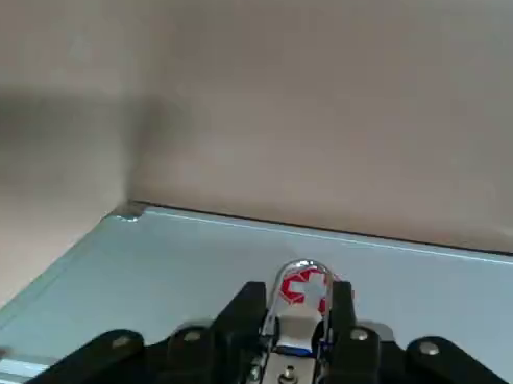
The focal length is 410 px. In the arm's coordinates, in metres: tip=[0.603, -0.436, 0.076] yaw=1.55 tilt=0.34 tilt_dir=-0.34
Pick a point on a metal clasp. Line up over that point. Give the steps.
Metal clasp: pixel (288, 365)
Going straight down, the gripper lands at: (297, 302)
Error right in the image ~ 0.001 m
Error up in the image ~ -0.005 m
Image right, in the arm's axes = (cos(yaw), sin(yaw)) = (cos(1.55), sin(1.55)) = (0.021, 1.000)
Image up, in the arm's axes = (-sin(yaw), cos(yaw)) = (-1.000, 0.021)
Move = error right * image right + error up * image up = 0.001 * (0.021, 1.000) + (-0.005) * (-1.000, 0.021) = (0.005, 0.001) m
Target = tip + move = (0.603, -0.436) + (0.005, 0.001) = (0.608, -0.435) m
Distance to move = sqrt(0.005**2 + 0.001**2) = 0.005 m
Lined up already (within 0.02 m)? 0.005 < 0.02, so yes
